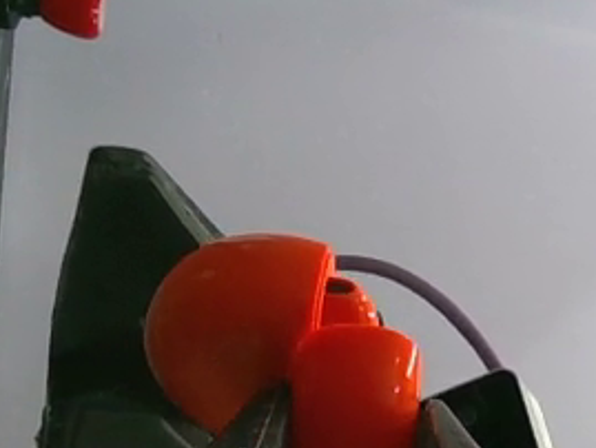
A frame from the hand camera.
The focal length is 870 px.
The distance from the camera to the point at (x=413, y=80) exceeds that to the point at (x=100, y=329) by 52 centimetres.
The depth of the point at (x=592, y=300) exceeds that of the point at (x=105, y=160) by 58 centimetres.
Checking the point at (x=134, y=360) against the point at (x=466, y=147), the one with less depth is the point at (x=134, y=360).
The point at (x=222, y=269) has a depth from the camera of 15 centimetres.
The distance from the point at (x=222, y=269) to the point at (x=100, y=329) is 9 centimetres.
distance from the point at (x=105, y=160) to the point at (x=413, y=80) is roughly 58 centimetres
